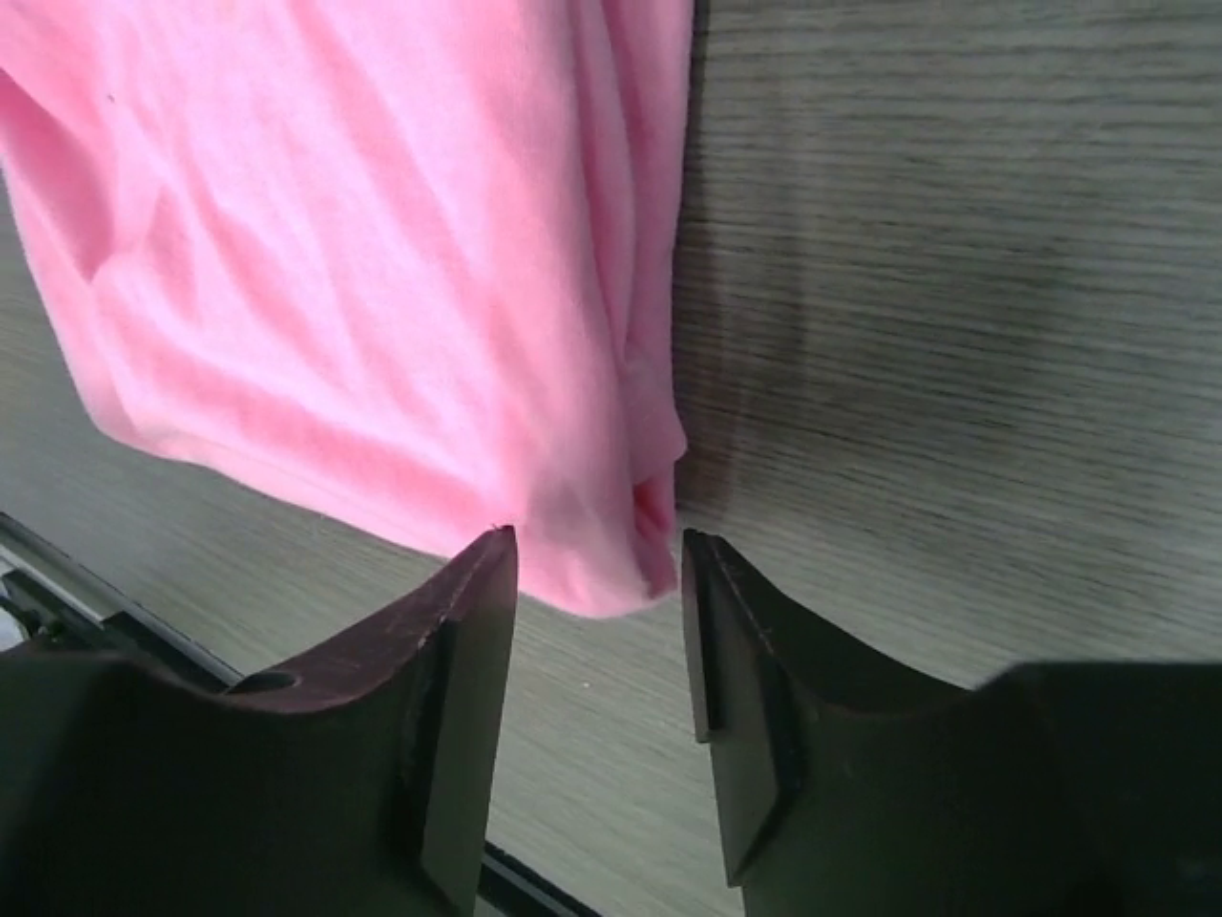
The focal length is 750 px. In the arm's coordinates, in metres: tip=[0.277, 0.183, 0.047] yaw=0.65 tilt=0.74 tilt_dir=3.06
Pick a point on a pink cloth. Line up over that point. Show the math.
Pink cloth: at (350, 243)
Spot straight below the gripper: (599, 547)
Gap right in the picture ≈ -0.048 m
Gap up in the picture ≈ 0.057 m
Picture right, in the arm's axes = (cos(yaw), sin(yaw)) = (cos(0.65), sin(0.65)) = (0.796, 0.605)
Picture up, in the arm's axes = (-sin(yaw), cos(yaw)) = (-0.605, 0.796)
Move = gap right × picture right + gap up × picture up = -0.048 × (0.796, 0.605) + 0.057 × (-0.605, 0.796) = (-0.073, 0.016) m
Target = tip + move = (0.277, 0.183) + (-0.073, 0.016) = (0.204, 0.199) m
Length of the move = √((-0.073)² + 0.016²) = 0.075 m
Lined up to begin with (within 0.02 m)? 0.075 ≥ 0.02, so no
